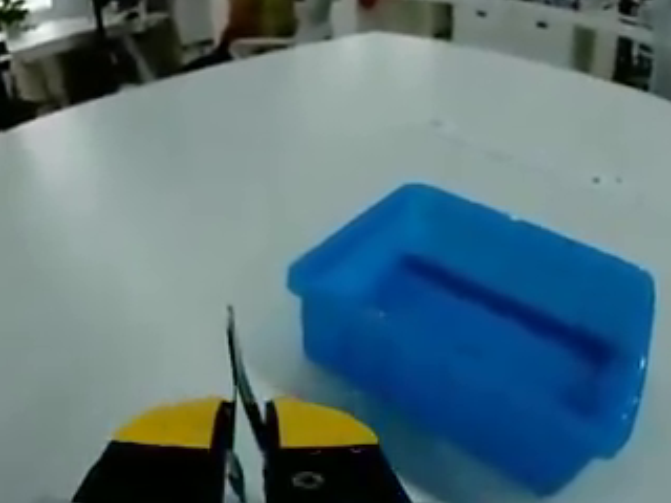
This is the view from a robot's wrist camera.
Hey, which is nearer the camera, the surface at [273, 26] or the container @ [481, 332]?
The container @ [481, 332] is nearer.
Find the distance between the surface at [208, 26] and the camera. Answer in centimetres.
426.6 centimetres, roughly.
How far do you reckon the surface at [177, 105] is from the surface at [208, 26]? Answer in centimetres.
Somewhere around 447.2 centimetres.
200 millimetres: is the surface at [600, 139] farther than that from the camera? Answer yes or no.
yes
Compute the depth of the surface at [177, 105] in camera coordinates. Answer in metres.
Around 0.570 metres.
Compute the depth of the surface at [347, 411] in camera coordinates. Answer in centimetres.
Looks like 20.7 centimetres.
